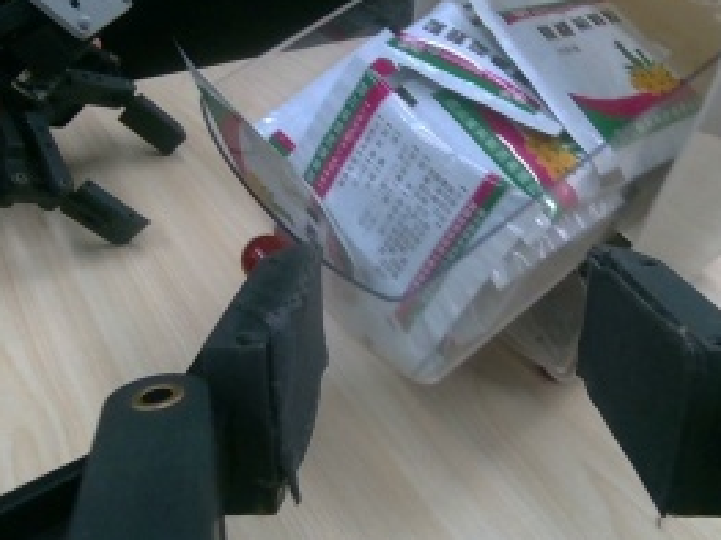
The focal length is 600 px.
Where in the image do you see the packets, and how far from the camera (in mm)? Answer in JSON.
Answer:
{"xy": [437, 152], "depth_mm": 179}

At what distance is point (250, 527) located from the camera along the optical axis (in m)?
0.234

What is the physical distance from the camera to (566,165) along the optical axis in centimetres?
18.1

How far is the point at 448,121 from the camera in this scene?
0.620 ft

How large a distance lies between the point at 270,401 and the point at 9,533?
2.9cm

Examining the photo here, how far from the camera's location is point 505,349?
302 millimetres

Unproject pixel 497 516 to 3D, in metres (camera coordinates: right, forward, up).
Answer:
(0.055, 0.240, -0.099)

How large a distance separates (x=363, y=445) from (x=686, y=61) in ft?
0.658

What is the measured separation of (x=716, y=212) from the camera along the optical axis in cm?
26.0

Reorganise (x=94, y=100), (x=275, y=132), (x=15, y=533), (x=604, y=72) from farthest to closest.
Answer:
(x=94, y=100) → (x=275, y=132) → (x=604, y=72) → (x=15, y=533)

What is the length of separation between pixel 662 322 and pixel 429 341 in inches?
4.53

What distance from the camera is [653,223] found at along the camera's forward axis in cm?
20.5

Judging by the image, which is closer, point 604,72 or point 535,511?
point 604,72

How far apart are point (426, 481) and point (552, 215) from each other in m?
0.131

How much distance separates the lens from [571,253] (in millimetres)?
197

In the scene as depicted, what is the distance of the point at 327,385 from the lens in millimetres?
283

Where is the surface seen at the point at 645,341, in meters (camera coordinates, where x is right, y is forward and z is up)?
(0.039, 0.079, -0.010)

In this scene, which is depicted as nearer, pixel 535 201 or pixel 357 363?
pixel 535 201
